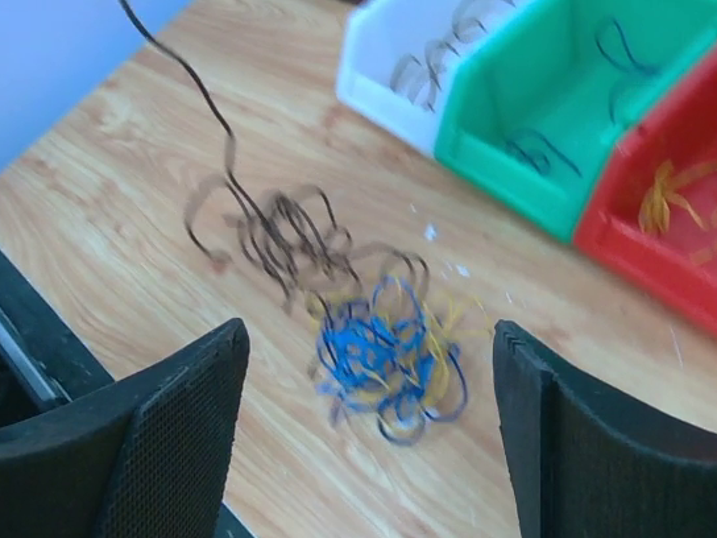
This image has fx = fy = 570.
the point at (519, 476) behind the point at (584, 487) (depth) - 3.8 cm
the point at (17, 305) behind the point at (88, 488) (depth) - 45.9 cm
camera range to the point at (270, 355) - 40.4 cm
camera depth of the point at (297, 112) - 52.8 cm
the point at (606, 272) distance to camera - 34.9 cm
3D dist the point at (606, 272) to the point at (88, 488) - 33.7 cm
